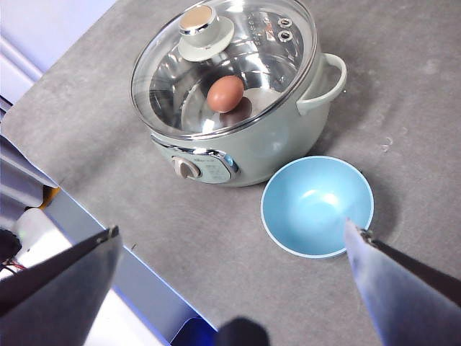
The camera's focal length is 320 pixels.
(1) Estimate depth: the egg seen at <224, 93>. I need it in m. Return JSON.
Solution: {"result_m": 0.435}
(2) Please estimate how far the lid seen at <273, 51> lies ahead of the gripper tips along its pointing axis. I need it in m. Return JSON.
Solution: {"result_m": 0.368}
(3) How far is the steamer seen at <244, 137> from my fingertips (m)? Return JSON.
Solution: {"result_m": 0.220}
(4) Find the gripper displacement, left-right and up-down in the camera view, that aligns it with the egg seen at <224, 93>. I need it in m. Return JSON. Use signs: + is right and down.
Solution: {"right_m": -0.014, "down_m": -0.013}
